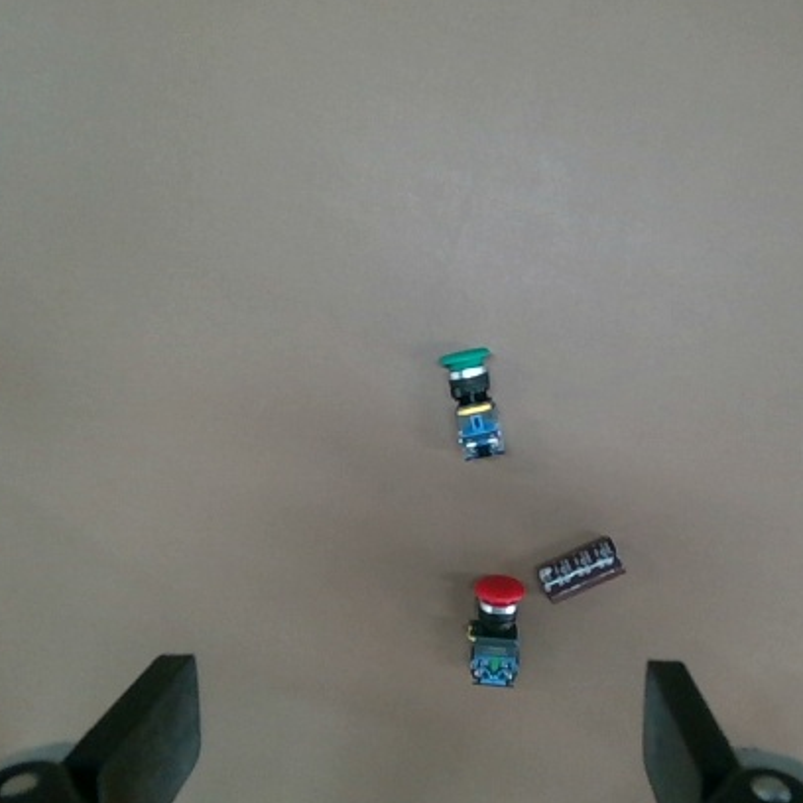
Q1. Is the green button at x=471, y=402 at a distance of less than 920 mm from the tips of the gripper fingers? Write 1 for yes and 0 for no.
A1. 1

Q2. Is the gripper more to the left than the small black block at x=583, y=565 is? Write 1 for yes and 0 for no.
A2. 1

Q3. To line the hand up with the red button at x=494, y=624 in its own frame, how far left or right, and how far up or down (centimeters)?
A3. right: 2.6 cm and down: 15.3 cm

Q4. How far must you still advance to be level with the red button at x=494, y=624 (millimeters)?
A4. 391 mm

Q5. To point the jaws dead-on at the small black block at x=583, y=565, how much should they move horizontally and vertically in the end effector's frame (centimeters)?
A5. right: 9.2 cm and down: 10.8 cm

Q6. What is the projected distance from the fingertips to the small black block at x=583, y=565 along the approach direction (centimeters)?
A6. 39.2 cm

